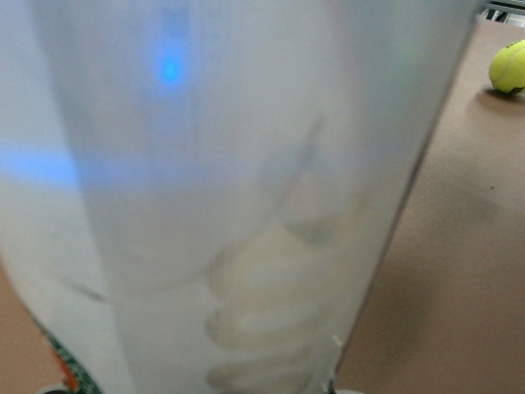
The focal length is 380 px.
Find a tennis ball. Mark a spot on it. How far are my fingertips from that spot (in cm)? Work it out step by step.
Where the fingertips would meet: at (208, 377), depth ≈ 16.4 cm
Tennis ball: at (516, 64), depth ≈ 49.4 cm
Ahead = object depth − fingertip depth = 49.4 − 16.4 = 33.0 cm
Right of the fingertips ≈ 38.4 cm
Down from the fingertips ≈ -28.5 cm
Straight-line distance = √(ahead² + right² + down²) = √(33.0² + 38.4² + (-28.5)²) = 58.1 cm
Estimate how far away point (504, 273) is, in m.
0.263
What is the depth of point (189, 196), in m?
0.065
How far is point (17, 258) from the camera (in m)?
0.080
